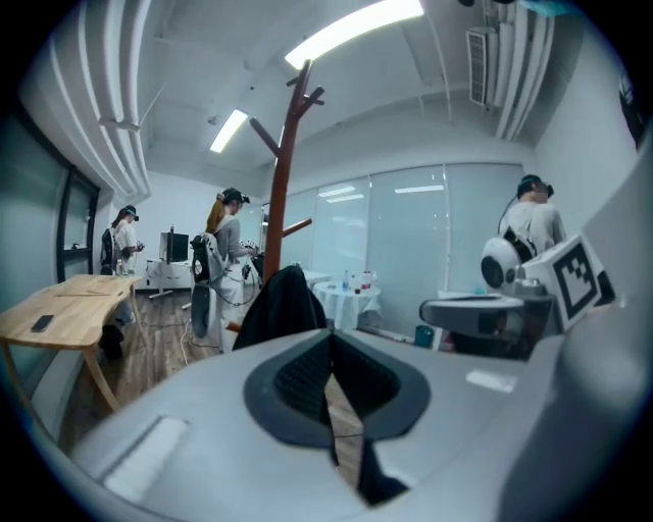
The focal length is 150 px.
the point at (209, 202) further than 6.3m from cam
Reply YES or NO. NO
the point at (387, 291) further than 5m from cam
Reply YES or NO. NO
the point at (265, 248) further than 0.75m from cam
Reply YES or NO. NO
